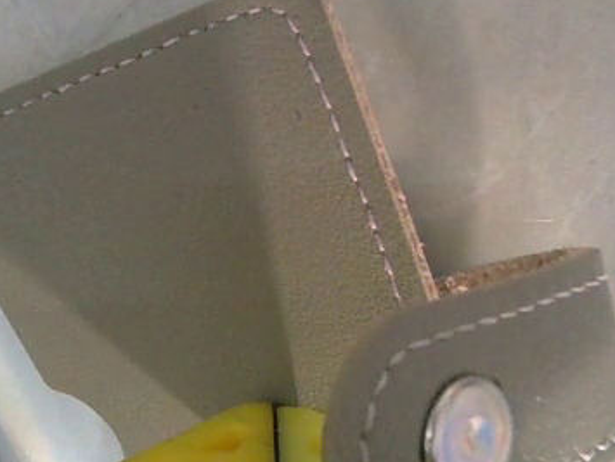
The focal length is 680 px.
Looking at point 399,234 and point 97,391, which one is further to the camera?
point 97,391

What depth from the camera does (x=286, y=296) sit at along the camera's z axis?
0.084 m

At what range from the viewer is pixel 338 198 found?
78 mm

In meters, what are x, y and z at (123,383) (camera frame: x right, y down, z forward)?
(-0.026, 0.022, 0.097)

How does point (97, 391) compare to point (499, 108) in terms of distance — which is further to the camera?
point (97, 391)

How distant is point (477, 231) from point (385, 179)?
16 millimetres

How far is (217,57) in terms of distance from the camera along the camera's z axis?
77 millimetres

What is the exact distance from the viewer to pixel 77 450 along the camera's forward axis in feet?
0.343

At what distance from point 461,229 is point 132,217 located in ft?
0.135

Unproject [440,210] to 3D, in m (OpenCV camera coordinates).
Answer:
(0.016, -0.003, 0.084)

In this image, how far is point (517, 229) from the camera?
83 mm

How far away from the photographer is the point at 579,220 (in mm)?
81

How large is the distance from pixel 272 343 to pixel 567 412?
0.036 m

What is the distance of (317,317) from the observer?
8.4 centimetres

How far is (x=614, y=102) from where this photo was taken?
7.6 centimetres

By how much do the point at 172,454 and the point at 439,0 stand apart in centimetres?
5.9

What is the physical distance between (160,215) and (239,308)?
0.051 feet

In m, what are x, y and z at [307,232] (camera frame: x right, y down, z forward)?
(0.000, 0.000, 0.080)

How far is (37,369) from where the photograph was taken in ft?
0.329

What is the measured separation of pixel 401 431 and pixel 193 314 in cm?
4.2
